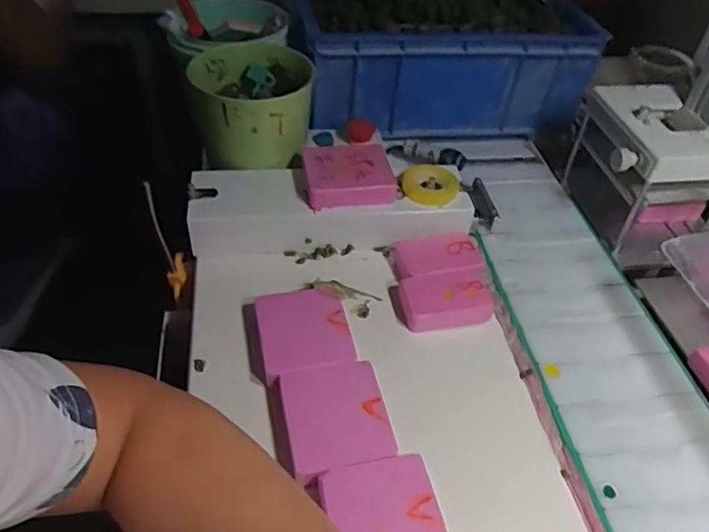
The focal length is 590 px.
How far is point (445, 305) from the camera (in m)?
0.477
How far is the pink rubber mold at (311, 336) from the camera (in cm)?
45.7
